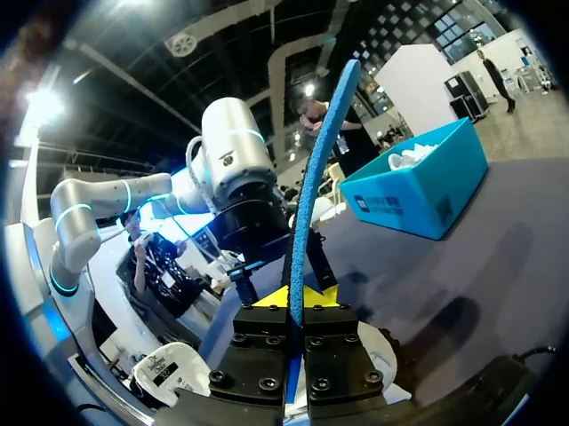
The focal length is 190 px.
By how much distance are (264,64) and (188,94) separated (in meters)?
2.393

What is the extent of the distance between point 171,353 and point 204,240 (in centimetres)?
484.6

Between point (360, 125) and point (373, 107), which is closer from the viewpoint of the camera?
point (360, 125)

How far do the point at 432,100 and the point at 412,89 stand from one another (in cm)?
70.1

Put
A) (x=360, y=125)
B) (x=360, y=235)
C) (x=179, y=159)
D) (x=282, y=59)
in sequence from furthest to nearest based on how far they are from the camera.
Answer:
(x=179, y=159), (x=282, y=59), (x=360, y=125), (x=360, y=235)

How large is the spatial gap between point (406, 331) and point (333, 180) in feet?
8.126

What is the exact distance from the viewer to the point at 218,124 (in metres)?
0.250

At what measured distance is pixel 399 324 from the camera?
18.6cm

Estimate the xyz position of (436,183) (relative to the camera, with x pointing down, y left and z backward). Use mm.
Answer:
(-59, -233, -247)

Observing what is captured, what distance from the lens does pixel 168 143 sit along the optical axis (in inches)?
178.22

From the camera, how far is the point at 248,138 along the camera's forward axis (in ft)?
0.810

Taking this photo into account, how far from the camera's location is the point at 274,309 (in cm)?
8.3

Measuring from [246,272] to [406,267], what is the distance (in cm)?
25.8

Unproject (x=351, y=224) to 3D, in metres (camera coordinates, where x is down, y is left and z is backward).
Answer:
(0.023, -0.187, -0.623)

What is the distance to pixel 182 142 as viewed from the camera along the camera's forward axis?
493.6cm

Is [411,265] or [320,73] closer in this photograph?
[411,265]

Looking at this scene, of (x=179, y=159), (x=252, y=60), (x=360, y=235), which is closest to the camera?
(x=360, y=235)

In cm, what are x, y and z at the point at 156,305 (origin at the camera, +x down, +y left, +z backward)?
(124.0, 197.9, -187.4)

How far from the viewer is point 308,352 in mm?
60

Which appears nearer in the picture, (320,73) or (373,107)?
(320,73)

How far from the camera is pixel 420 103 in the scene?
372.0cm

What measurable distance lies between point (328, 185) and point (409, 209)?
2.506m

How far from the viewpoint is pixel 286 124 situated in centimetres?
716.1
